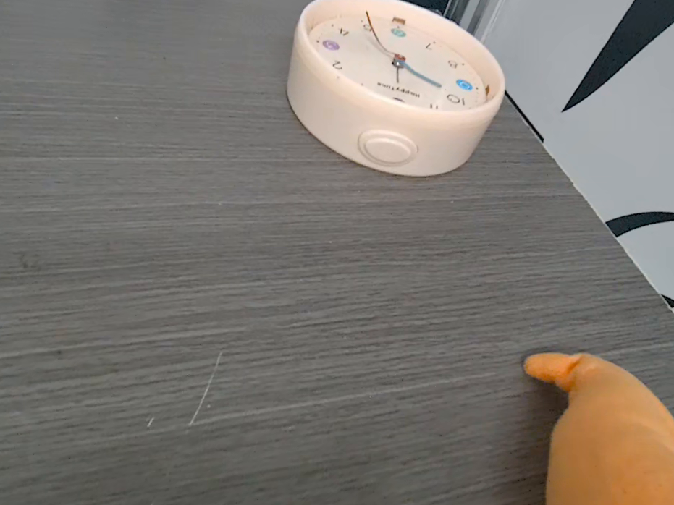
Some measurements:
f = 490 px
A gripper closing on the round cream clock needs an opening of about 0.114 m.
The z-distance from the camera to the round cream clock is 0.271 m.
